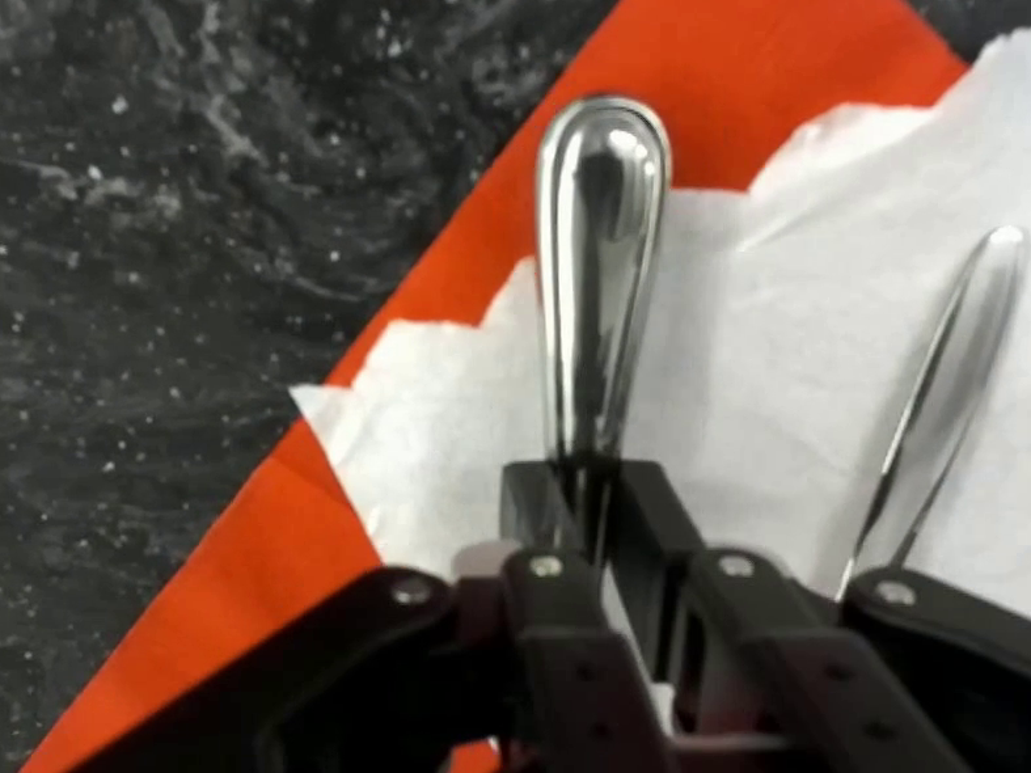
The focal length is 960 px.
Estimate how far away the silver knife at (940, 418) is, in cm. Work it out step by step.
Real size ≈ 1.3 cm
Endpoints: (905, 404), (967, 429)
Apparent size = √((967 − 905)² + (429 − 404)²) = 67 px
Distance = focal length × real size ÷ apparent size = 960 × 1.3 ÷ 67 = 18.6 cm
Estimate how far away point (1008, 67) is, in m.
0.16
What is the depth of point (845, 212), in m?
0.17
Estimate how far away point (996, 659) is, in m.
0.11
